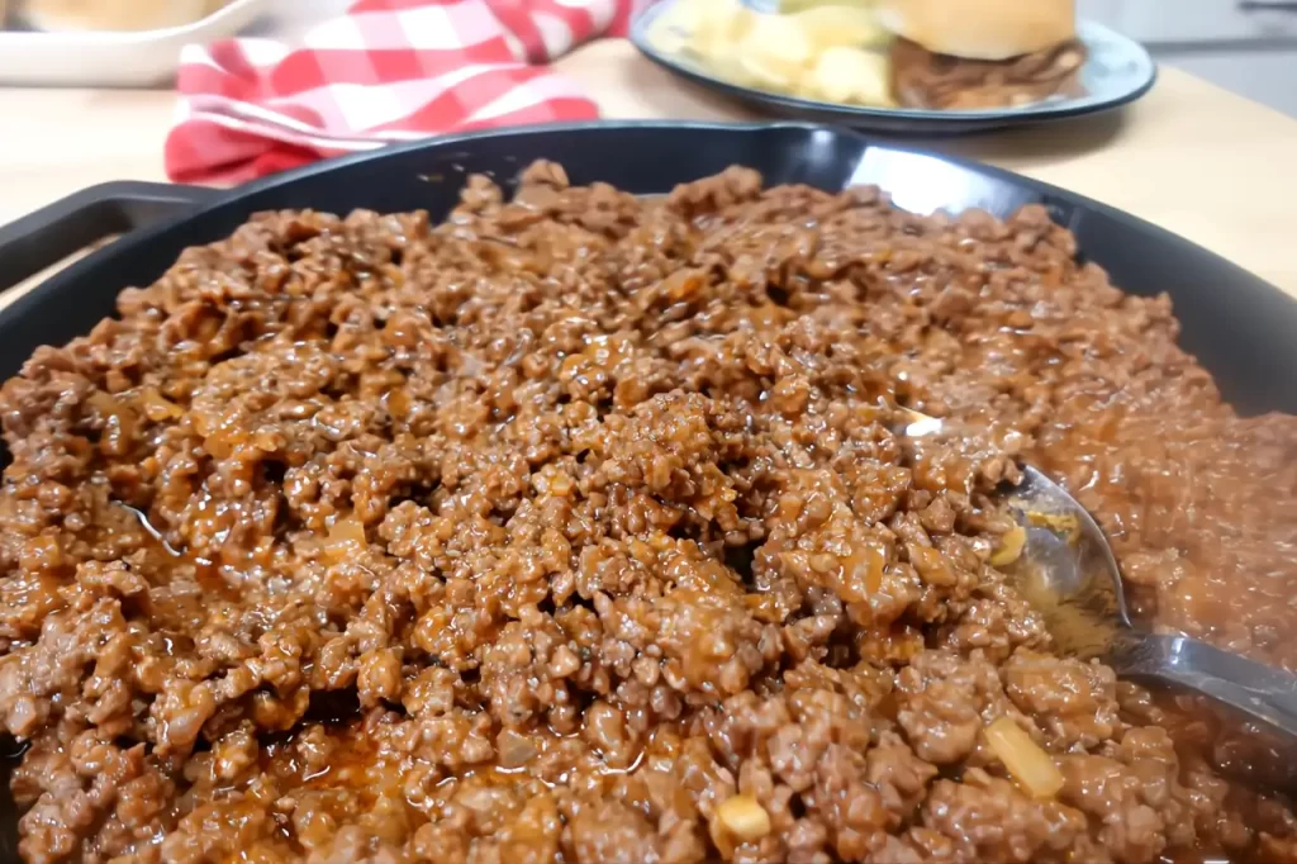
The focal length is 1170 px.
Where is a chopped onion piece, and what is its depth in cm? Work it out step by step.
Position in the image: (1024, 758)
Edges: (992, 721), (1056, 794)
Size in pixels = √((1056 - 992)² + (794 - 721)²) = 97 px
True size ≈ 1.7 cm
Distance from the camera = focal length · true size / size in pixels = 1170 · 1.7 / 97 = 20.5 cm
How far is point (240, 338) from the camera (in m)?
0.27
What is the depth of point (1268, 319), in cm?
25.9
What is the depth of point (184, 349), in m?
0.27
